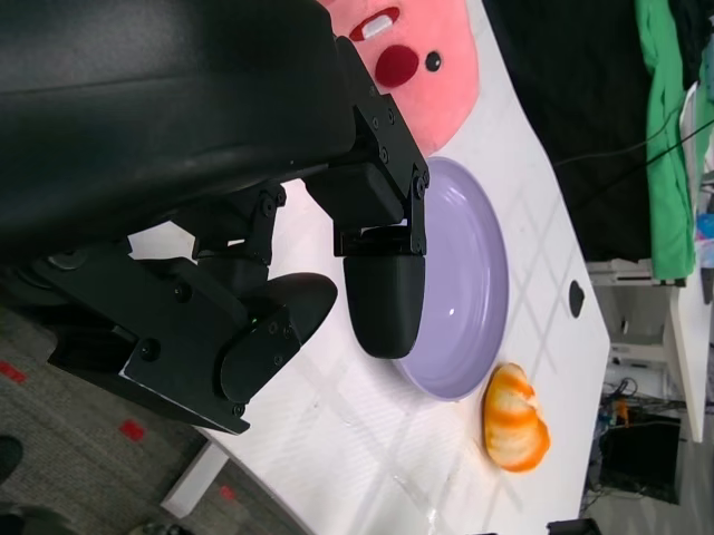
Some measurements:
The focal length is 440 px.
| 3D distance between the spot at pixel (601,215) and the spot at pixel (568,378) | 46 centimeters |
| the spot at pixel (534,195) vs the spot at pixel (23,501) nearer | the spot at pixel (534,195) |
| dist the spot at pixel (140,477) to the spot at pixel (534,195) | 92 centimeters |
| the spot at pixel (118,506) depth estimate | 86 centimeters |
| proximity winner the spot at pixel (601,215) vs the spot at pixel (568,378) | the spot at pixel (568,378) |
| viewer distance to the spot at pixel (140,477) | 89 centimeters |
